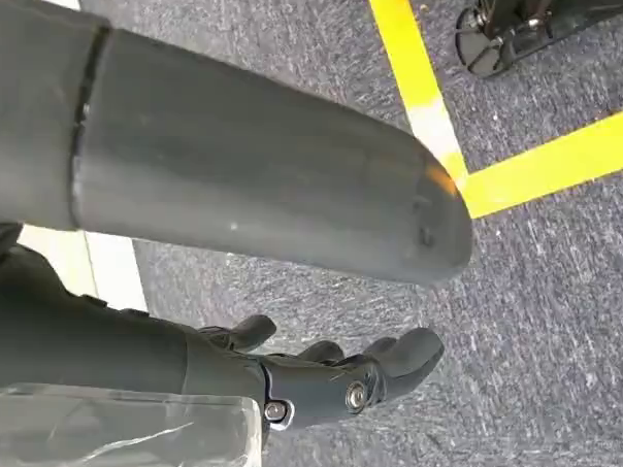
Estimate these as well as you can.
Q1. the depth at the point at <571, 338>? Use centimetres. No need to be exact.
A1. 50 centimetres

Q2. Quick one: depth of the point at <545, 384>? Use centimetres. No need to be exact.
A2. 53 centimetres

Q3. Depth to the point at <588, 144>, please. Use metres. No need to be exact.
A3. 0.47 metres

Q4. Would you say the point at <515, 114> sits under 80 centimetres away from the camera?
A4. yes

